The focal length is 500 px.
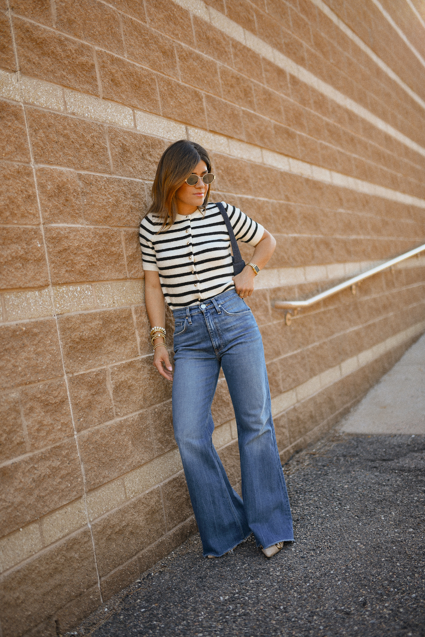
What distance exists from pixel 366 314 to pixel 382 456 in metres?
2.04

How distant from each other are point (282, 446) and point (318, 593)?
1.62 meters

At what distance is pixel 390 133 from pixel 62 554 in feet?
21.4

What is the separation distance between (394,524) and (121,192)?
87.5 inches

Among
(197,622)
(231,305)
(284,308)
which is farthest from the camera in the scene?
(284,308)

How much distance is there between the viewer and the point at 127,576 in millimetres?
2389

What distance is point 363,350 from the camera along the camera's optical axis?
5262 mm

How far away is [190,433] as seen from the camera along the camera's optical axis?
244 centimetres

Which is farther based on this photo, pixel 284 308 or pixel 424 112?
pixel 424 112

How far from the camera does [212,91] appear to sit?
10.9ft

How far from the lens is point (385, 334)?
5848mm

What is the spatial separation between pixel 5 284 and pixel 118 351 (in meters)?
0.67

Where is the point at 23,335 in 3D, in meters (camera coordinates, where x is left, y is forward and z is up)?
(0.77, 2.04, -0.07)

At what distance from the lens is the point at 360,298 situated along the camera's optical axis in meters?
5.30

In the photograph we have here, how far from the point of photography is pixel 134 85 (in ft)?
8.81

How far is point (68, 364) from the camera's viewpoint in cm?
221

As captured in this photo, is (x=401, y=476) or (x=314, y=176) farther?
(x=314, y=176)

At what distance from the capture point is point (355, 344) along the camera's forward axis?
5.08 meters

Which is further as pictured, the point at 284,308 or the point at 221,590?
the point at 284,308

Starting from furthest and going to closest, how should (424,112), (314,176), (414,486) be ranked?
(424,112)
(314,176)
(414,486)

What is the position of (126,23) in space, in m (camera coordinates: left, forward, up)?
(0.45, 2.63, 1.54)

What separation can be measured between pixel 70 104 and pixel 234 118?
1.51 m

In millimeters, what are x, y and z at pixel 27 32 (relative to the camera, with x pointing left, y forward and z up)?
(789, 2145, 1220)
